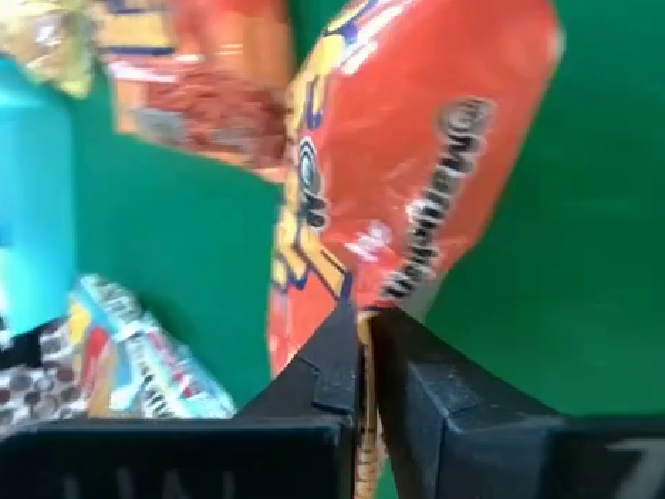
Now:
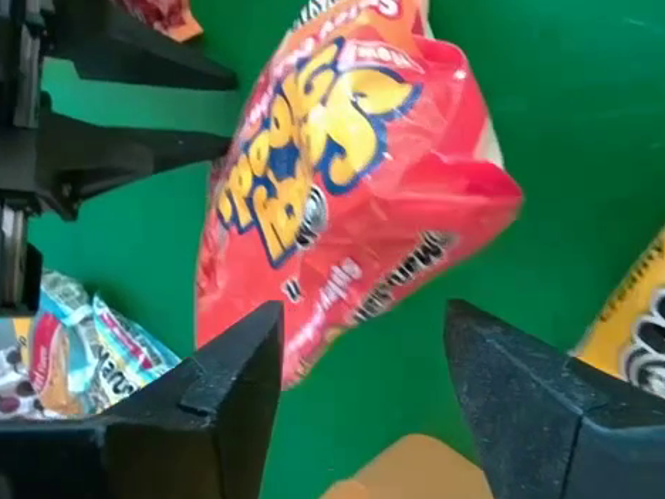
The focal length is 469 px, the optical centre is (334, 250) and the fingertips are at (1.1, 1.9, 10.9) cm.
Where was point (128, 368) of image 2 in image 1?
[170, 393]
